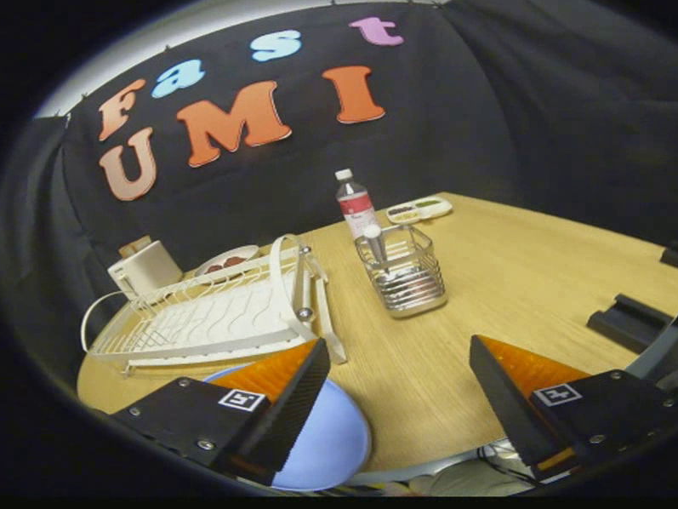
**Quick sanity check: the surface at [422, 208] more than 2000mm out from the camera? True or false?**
false

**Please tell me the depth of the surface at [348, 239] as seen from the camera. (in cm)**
I'd estimate 65.7cm.

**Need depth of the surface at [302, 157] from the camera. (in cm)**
Roughly 77.3cm from the viewpoint.

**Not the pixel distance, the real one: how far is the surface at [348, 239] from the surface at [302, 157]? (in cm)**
It comes to 33.7cm.

